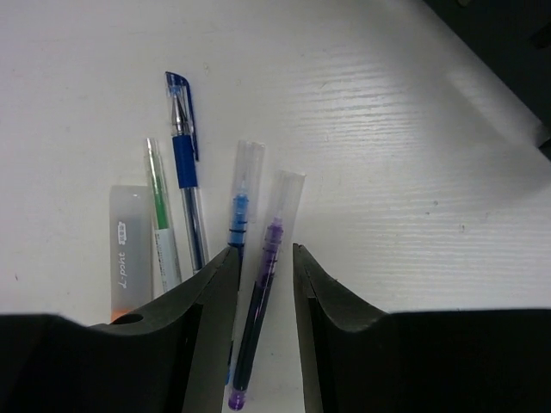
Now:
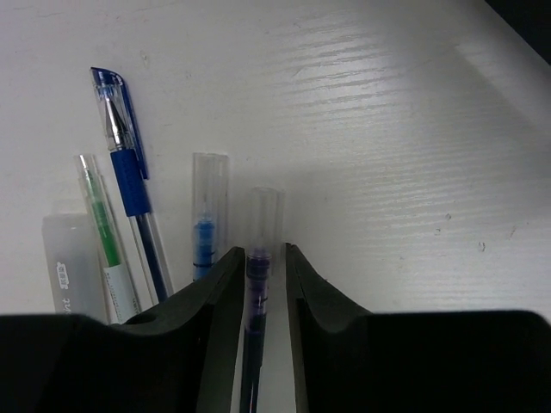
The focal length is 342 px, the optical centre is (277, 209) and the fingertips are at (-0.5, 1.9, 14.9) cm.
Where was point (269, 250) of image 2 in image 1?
[288, 221]
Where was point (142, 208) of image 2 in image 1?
[192, 182]
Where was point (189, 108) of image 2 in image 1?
[238, 107]
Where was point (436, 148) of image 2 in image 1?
[426, 149]
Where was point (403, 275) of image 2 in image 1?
[398, 249]
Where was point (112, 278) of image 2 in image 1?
[161, 238]
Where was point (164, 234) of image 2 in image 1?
[207, 205]
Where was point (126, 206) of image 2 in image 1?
[179, 179]
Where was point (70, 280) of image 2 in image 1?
[127, 237]
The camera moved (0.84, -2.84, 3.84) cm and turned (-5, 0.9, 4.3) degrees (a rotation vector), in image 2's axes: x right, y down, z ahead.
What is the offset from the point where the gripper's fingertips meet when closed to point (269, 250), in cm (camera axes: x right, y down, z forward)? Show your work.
Same point in image 1: (288, 221)
Lens distortion: small
Without the rotation = (288, 221) rotated by (5, -0.9, -4.3) degrees = (282, 191)
Disparity in y = 191 - 250 = -59 px
Pixels from centre = 191 - 209 = -18 px
Depth = (focal length * move down - pixels from centre * move ahead) / disparity = (342 * (-2.84) - (-18) * 3.84) / (-59) = (-971.28 - (-69.12)) / (-59) = -902.16 / (-59) = 15.3 cm
Right of the camera = (x - centre x) * depth / focal length = (269 - 277) * 15.3 / 342 = -0.4 cm
Down from the camera = (y - centre y) * depth / focal length = (250 - 209) * 15.3 / 342 = 1.8 cm
From the fingertips = (right, down, depth) - fingertips = (-0.4, 1.8, 15.3) - (-0.5, 1.9, 14.9) = (0.1, -0.1, 0.4) cm
Between the fingers? yes
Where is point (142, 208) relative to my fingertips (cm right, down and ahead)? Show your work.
Same point in image 1: (192, 182)
Lens distortion: small
Without the rotation = (192, 182) rotated by (5, -0.9, -4.3) degrees = (182, 158)
Disparity in y = 158 - 208 = -50 px
Pixels from centre = 158 - 209 = -51 px
Depth = (focal length * move down - pixels from centre * move ahead) / disparity = (342 * (-2.84) - (-51) * 3.84) / (-50) = (-971.28 - (-195.84)) / (-50) = -775.44 / (-50) = 15.5 cm
Right of the camera = (x - centre x) * depth / focal length = (142 - 277) * 15.5 / 342 = -6.1 cm
Down from the camera = (y - centre y) * depth / focal length = (208 - 209) * 15.5 / 342 = 0.0 cm
From the fingertips = (right, down, depth) - fingertips = (-6.1, 0.0, 15.5) - (-0.5, 1.9, 14.9) = (-5.6, -1.9, 0.6) cm
Between the fingers? no
